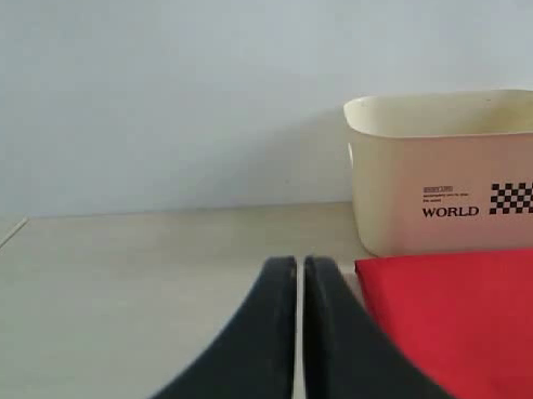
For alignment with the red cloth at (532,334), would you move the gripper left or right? Right.
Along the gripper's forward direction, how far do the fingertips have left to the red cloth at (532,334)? 248mm.
